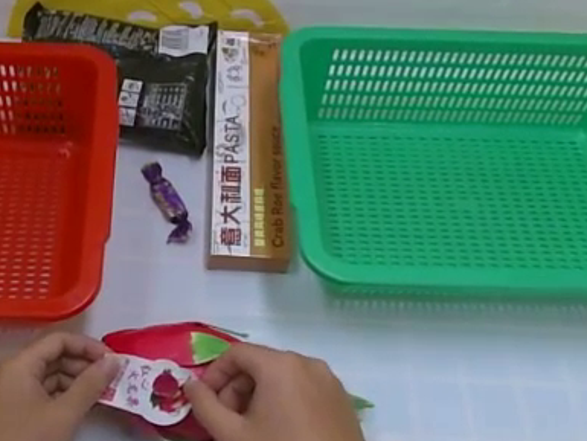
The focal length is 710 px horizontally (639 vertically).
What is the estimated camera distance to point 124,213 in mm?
614

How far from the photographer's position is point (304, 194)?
20.35 inches

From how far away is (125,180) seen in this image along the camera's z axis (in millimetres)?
628

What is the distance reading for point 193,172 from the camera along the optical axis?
0.639m

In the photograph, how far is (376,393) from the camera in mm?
564

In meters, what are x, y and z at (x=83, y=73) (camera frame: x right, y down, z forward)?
(-0.170, -0.133, 0.555)

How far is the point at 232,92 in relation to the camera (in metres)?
0.664

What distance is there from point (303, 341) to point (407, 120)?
0.275m

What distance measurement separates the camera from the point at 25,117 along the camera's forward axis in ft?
1.973

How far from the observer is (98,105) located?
53.0cm

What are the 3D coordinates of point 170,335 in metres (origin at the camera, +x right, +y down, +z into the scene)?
(-0.083, 0.086, 0.469)

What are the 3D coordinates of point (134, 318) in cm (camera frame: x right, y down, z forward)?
(-12.9, 8.9, 56.3)

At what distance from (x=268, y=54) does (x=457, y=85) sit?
176 mm

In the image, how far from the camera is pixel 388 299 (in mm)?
607
